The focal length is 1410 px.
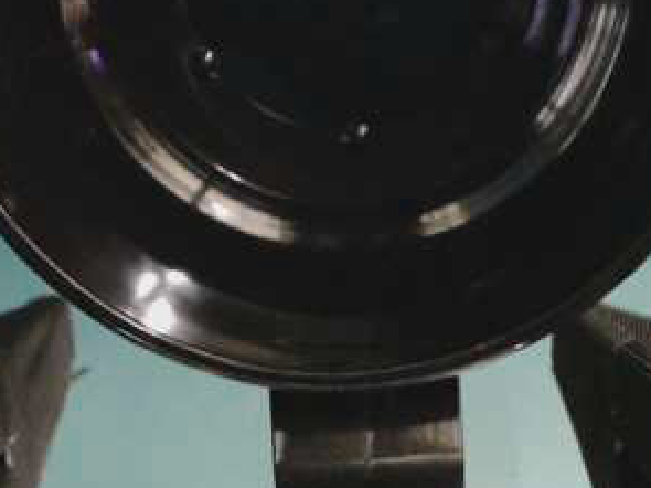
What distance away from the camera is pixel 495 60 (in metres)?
0.166

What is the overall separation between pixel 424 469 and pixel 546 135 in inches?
1.94

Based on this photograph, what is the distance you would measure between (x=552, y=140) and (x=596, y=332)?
0.027 m

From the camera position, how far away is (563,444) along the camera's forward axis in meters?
0.187

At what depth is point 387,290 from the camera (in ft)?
0.463

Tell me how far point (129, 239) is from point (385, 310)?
27 millimetres

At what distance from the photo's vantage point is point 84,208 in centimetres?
13.8

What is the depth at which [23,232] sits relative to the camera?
0.447 ft

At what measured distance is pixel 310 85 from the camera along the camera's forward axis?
6.66 inches

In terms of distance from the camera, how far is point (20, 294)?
18.8cm

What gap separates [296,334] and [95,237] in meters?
0.022

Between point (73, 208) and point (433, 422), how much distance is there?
4.1cm

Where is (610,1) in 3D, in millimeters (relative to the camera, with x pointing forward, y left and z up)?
(151, -31, 26)

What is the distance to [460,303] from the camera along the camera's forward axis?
132mm

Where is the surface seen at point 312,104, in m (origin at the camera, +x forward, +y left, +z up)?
(0.169, 0.002, 0.017)

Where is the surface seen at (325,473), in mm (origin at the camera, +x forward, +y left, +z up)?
(123, 0, -20)

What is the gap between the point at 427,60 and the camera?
168 mm
